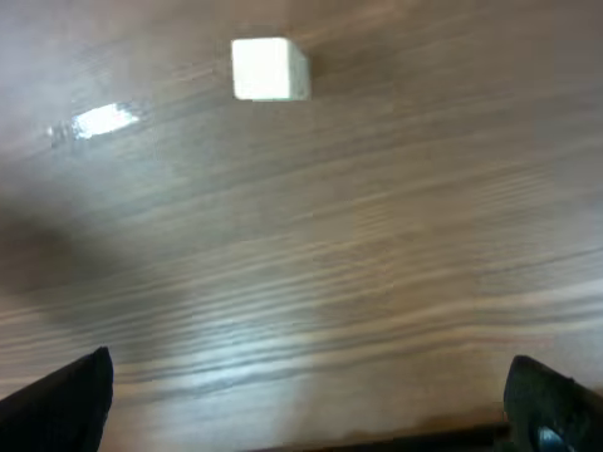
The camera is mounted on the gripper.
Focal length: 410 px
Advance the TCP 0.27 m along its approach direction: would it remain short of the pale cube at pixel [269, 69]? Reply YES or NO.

NO.

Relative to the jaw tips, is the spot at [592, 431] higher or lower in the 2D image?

Lower.

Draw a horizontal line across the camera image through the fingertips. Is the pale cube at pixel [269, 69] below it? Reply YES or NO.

NO.

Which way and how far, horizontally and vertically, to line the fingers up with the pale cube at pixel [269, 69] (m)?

left by 0.022, up by 0.056

